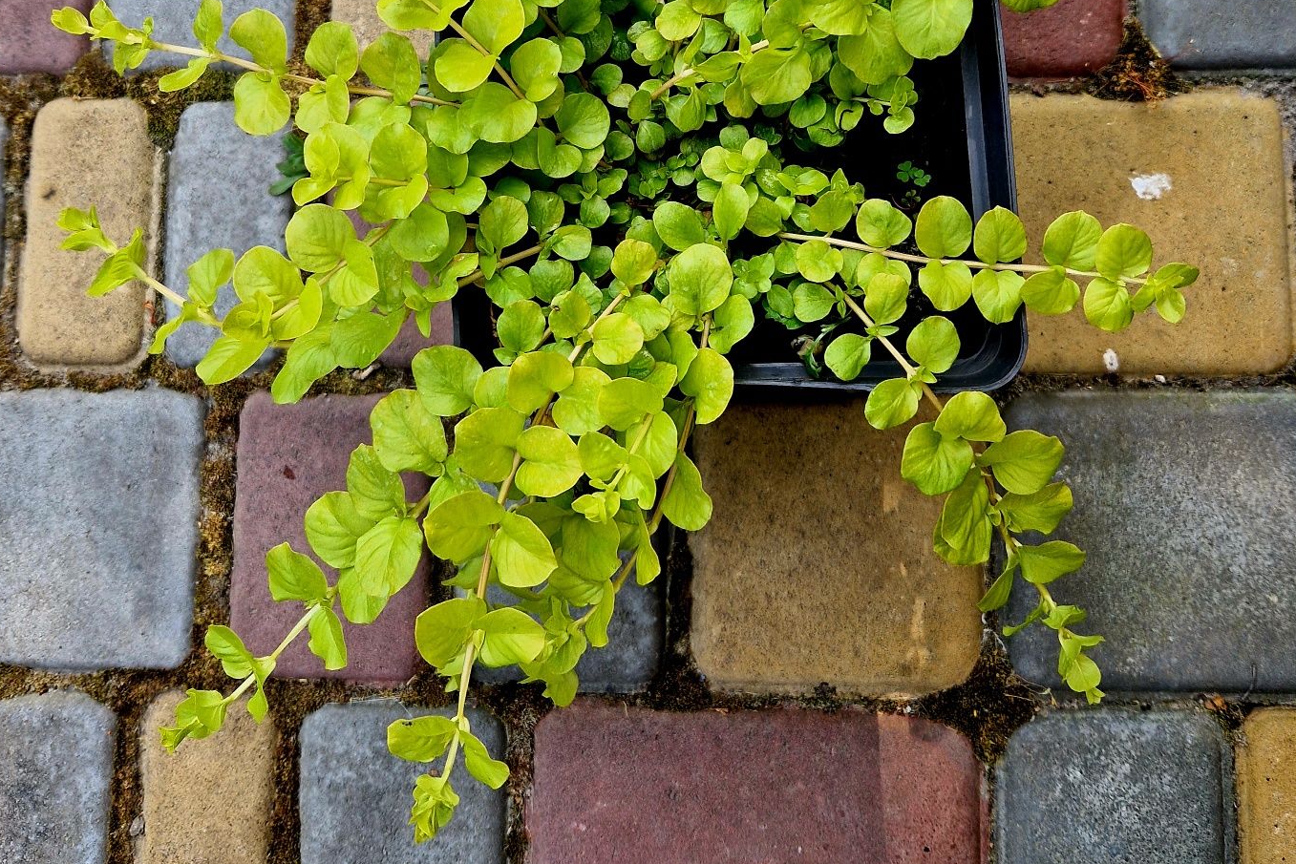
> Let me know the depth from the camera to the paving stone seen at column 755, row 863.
28.6 inches.
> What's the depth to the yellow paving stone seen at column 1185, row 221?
29.2 inches.
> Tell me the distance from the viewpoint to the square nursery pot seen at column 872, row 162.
26.5 inches.
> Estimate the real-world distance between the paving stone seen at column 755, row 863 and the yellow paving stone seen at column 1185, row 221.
12.1 inches.
